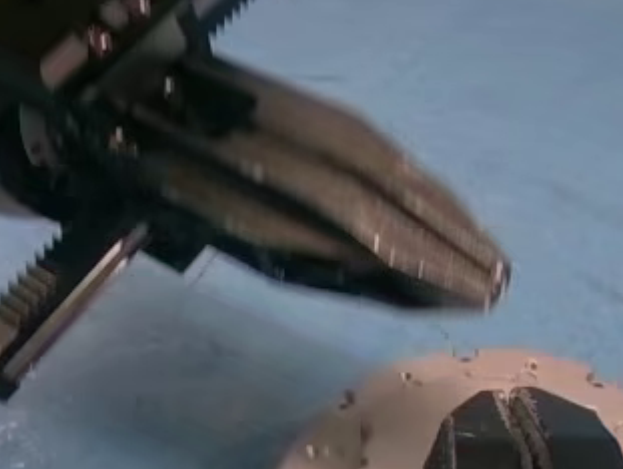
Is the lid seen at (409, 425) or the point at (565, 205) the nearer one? The lid seen at (409, 425).
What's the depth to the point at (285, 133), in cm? Approx. 15.1 centimeters.
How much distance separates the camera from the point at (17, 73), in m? Approx. 0.153 meters.
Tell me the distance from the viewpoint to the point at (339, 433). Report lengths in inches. Approx. 6.7 inches.
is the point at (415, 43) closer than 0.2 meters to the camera No.
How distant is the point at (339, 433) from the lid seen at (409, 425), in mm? Approx. 17 millimeters.
